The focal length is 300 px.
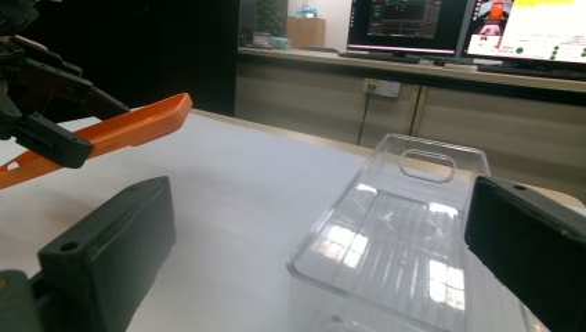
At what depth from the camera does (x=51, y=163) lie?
21.4 cm

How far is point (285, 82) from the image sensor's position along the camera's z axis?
66.24 inches

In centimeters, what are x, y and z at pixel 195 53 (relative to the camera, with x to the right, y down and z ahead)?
(-48.0, -55.6, 148.5)

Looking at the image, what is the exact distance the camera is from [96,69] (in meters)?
1.323

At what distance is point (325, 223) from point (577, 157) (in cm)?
156.7

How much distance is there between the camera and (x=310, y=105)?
1.662 meters

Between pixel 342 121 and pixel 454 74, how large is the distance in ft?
1.849

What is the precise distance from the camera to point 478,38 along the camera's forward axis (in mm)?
1493

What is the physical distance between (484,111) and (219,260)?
145.1 centimetres

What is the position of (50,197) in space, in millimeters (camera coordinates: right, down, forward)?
(-253, 33, 311)

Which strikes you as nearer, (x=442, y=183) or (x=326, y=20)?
(x=442, y=183)

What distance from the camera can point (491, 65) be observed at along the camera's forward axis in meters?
1.480

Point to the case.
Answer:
[137,123]

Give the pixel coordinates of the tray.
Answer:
[394, 228]

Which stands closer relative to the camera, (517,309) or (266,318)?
(517,309)

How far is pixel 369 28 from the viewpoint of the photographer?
5.746ft

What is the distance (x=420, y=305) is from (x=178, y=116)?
0.728ft

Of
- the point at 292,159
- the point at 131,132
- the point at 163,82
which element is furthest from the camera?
the point at 163,82

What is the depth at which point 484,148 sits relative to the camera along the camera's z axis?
1.376 metres
